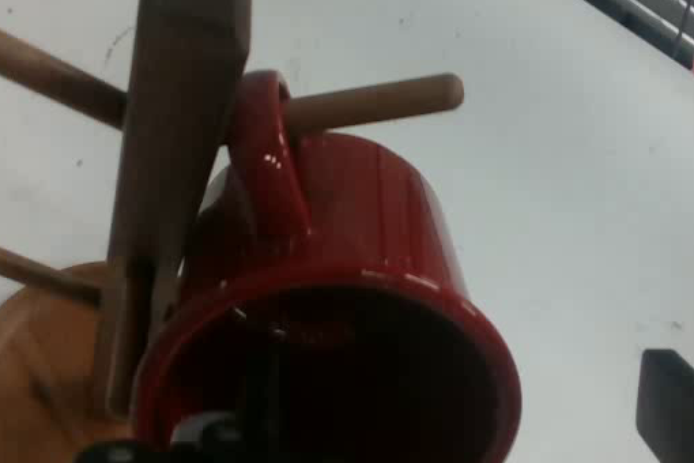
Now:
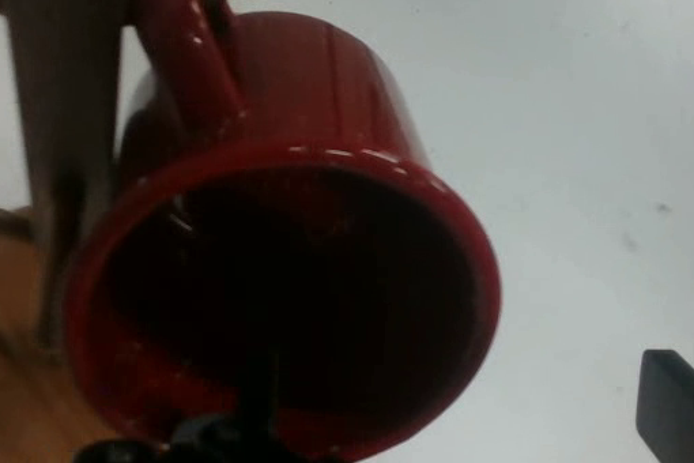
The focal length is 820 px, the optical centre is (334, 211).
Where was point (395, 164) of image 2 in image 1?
[437, 290]
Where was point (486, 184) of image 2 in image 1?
[507, 284]
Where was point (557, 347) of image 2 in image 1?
[563, 451]
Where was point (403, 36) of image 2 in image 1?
[441, 136]
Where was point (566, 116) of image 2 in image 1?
[589, 227]
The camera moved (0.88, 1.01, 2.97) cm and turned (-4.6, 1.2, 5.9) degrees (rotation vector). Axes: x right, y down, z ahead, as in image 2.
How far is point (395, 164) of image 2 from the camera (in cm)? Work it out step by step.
Match in image 1: (437, 290)
Lens distortion: small
Without the rotation = (437, 290) rotated by (4.6, -1.2, -5.9) degrees = (423, 214)
Disparity in y = 214 − 164 = 50 px
Pixels from centre = 214 − 211 = 3 px
Depth = (focal length × move down − pixels from centre × move ahead) / disparity = (820 × 1.01 − 3 × 2.97) / 50 = (828.2 − 8.91) / 50 = 819.29 / 50 = 16.4 cm
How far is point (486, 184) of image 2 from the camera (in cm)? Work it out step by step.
Match in image 1: (507, 284)
Lens distortion: small
Without the rotation = (507, 284) rotated by (4.6, -1.2, -5.9) degrees = (492, 201)
Disparity in y = 201 − 184 = 17 px
Pixels from centre = 201 − 211 = -10 px
Depth = (focal length × move down − pixels from centre × move ahead) / disparity = (820 × 1.01 − (-10) × 2.97) / 17 = (828.2 − (-29.7)) / 17 = 857.9 / 17 = 50.5 cm
